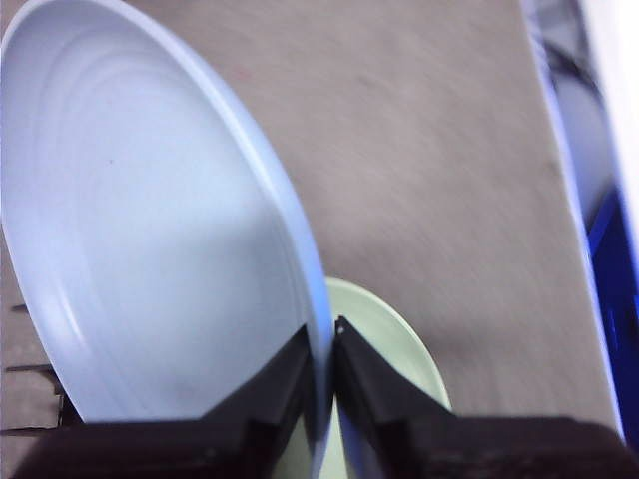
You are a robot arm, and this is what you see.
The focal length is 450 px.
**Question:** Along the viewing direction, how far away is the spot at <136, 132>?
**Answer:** 16.0 cm

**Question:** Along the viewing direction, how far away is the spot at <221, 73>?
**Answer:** 45.3 cm

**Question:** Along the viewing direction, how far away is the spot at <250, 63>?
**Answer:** 43.7 cm

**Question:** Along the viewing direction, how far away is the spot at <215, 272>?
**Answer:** 16.1 cm

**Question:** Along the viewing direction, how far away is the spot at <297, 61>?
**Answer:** 40.9 cm

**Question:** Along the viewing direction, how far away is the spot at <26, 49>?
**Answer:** 15.9 cm

